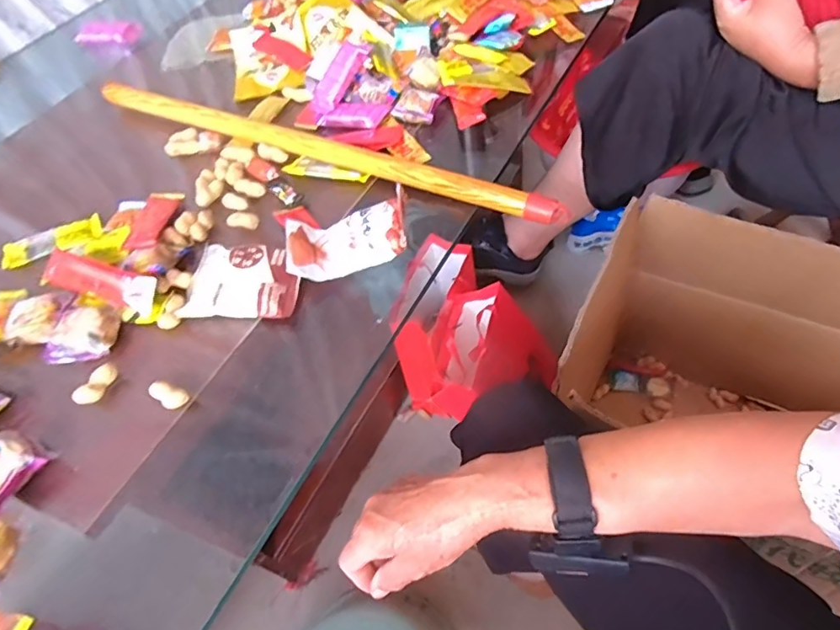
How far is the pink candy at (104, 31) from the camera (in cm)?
74.6
